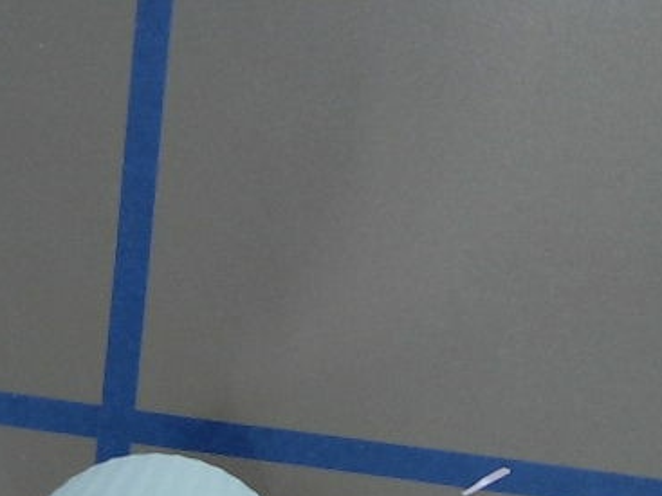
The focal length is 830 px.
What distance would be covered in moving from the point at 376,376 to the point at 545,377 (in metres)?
0.05

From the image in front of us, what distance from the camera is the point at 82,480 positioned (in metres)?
0.15

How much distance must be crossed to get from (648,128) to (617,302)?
4.8 centimetres

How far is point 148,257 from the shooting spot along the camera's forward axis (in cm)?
23.5

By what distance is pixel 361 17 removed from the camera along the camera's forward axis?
0.24 m

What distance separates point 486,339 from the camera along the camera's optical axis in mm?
239

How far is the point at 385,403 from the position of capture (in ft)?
0.78

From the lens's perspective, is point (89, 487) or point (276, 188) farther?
point (276, 188)

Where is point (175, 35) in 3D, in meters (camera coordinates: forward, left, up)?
(0.235, 0.043, 0.059)

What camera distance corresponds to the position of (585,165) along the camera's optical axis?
0.24 meters

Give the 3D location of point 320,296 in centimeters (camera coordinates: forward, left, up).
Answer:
(23.7, 0.3, -1.4)

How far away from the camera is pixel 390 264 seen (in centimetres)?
23.8

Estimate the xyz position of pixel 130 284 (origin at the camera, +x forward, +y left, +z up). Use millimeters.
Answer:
(235, 57, -10)

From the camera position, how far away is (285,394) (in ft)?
0.78

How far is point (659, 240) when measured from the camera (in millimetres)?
242

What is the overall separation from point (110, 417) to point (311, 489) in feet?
0.20

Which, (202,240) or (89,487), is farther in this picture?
(202,240)

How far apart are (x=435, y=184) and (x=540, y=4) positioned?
56mm

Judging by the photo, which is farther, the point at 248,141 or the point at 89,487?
the point at 248,141

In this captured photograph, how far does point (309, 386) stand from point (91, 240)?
0.07 metres

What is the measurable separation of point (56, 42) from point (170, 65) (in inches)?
1.29
